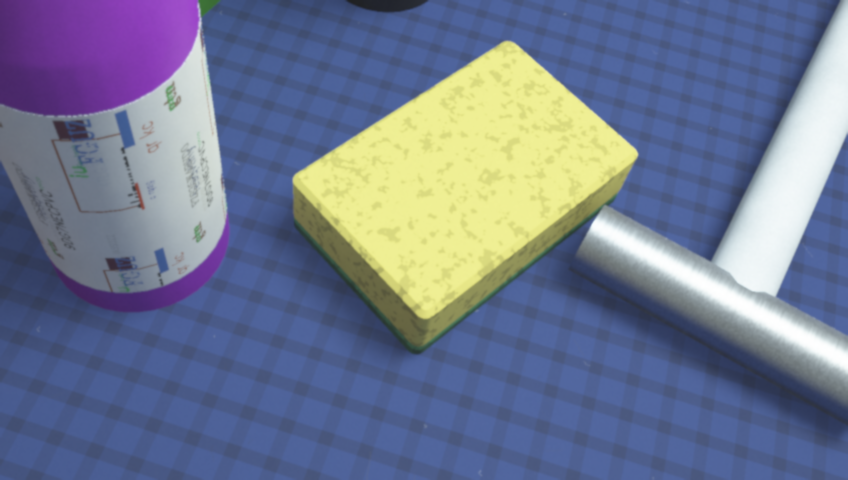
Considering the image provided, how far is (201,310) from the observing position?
0.316m

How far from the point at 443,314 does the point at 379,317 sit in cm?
2.9

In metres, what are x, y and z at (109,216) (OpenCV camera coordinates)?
(-0.089, -0.007, 0.261)

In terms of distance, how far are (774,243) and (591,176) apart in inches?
2.70

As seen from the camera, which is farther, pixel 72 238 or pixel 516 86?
pixel 516 86

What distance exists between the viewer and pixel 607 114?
1.246 ft

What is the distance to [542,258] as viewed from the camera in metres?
0.341

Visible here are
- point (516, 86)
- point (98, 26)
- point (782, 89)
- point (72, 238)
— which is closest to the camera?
point (98, 26)

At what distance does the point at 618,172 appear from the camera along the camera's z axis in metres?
0.328

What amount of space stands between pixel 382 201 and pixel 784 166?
153 millimetres

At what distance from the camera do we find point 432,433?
30.3 cm

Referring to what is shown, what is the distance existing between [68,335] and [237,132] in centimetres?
9.9

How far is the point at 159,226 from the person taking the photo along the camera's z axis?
0.900 feet

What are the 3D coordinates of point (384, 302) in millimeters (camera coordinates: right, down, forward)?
(-13, 21, 307)

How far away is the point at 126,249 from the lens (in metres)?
0.278

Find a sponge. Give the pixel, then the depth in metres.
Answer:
(459, 193), 0.314 metres

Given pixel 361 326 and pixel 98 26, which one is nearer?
pixel 98 26

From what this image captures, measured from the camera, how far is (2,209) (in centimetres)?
32.8
